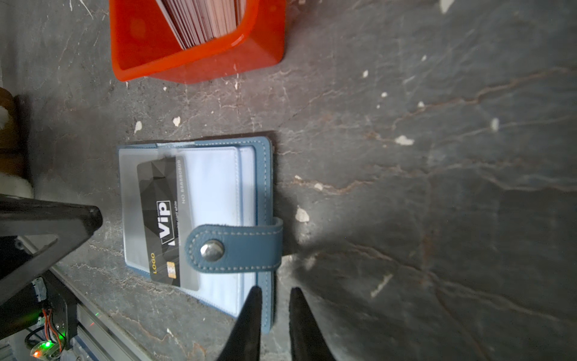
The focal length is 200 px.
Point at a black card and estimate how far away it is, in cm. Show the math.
Location: (157, 172)
Endpoints: (156, 160), (163, 283)
Apparent size = sqrt((163 - 156)^2 + (283 - 160)^2) = 123 px
Physical size ≈ 8.4 cm
Depth = focal length * physical size / apparent size = 200 * 8.4 / 123 = 13.7 cm
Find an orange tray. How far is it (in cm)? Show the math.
Location: (147, 51)
Endpoints: (111, 41), (284, 41)
Apparent size = 284 - 111 = 173 px
Physical size ≈ 9.2 cm
Depth = focal length * physical size / apparent size = 200 * 9.2 / 173 = 10.6 cm
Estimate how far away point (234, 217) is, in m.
0.115
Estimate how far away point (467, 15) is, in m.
0.072
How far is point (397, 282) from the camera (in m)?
0.087
